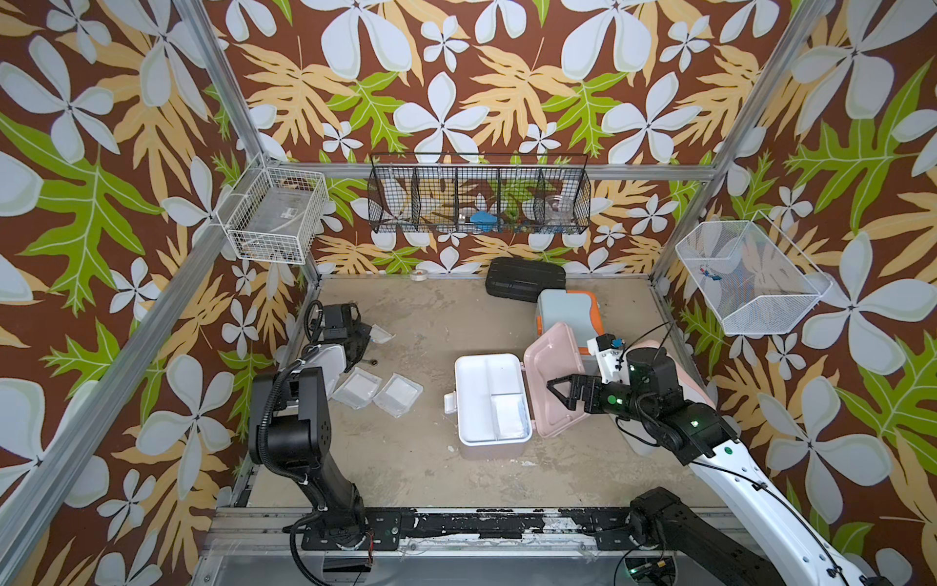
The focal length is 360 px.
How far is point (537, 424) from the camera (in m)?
0.773
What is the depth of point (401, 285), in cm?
122.4
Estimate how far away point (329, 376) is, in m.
0.627
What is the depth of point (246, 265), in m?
0.895
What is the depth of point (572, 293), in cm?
98.6
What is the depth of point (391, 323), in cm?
112.0
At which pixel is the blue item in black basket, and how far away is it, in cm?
(484, 220), 96.2 cm
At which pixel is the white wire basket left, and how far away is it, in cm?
(270, 219), 85.6 cm
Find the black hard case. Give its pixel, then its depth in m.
(512, 278), 1.143 m
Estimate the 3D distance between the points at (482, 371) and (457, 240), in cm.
47.7
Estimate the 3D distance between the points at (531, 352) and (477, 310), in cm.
32.6
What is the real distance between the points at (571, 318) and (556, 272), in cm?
27.6
